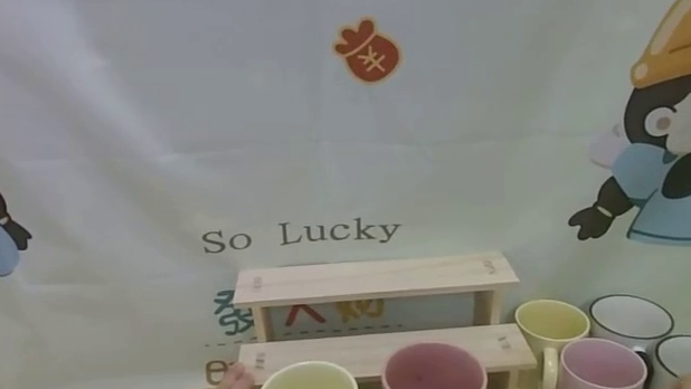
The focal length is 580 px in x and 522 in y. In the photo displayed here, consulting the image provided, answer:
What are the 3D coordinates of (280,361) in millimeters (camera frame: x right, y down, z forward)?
(-67, 192, 585)

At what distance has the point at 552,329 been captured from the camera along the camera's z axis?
63.1 centimetres

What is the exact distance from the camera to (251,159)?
1.874 ft

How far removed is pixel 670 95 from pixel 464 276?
0.906 feet

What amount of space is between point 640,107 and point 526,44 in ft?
0.43

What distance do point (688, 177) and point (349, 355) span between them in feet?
1.36

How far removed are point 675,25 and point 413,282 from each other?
0.36 m

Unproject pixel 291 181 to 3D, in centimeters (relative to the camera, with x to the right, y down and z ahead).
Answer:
(-5.5, -1.4, 59.1)

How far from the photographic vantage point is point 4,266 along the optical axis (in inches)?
23.45

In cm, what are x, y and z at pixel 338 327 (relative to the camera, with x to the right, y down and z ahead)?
(-0.8, 17.6, 68.1)

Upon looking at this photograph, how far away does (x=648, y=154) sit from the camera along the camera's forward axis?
58.1 centimetres

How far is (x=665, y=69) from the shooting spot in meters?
0.53

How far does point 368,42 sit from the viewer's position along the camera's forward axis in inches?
20.48

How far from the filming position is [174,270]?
623 millimetres

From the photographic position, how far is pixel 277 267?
0.64 m

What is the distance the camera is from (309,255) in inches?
24.91

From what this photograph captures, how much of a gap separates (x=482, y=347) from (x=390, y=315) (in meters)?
0.13
